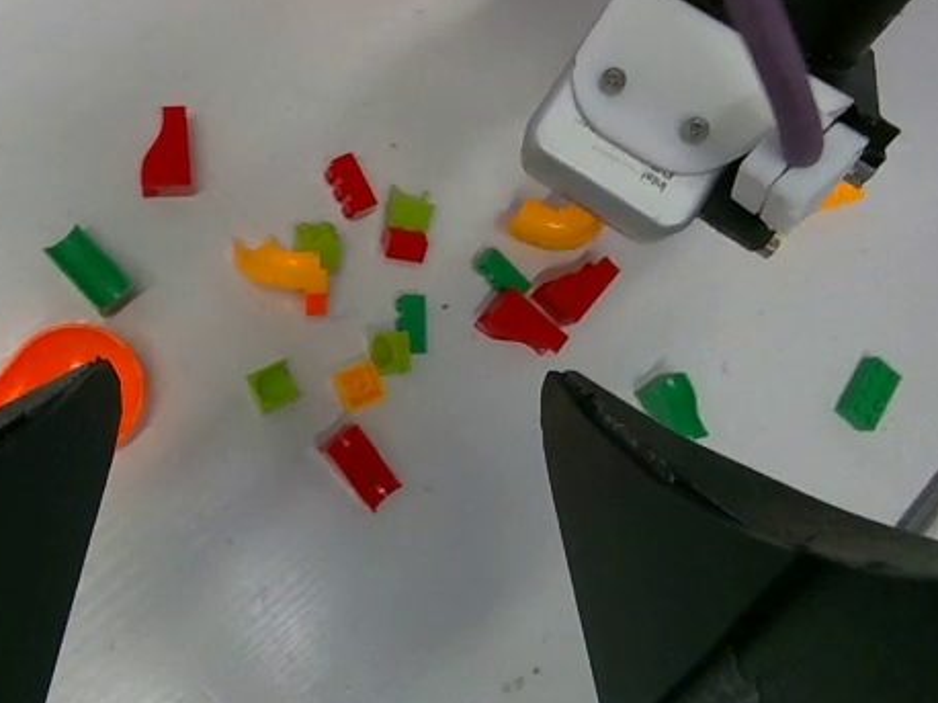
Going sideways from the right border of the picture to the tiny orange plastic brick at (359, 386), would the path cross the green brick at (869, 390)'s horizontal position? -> Yes
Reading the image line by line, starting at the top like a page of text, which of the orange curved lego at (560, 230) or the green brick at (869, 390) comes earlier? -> The orange curved lego
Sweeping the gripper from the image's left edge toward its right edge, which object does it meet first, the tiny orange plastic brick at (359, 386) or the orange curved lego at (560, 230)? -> The tiny orange plastic brick
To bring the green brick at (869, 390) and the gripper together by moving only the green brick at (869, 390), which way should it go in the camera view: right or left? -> Left
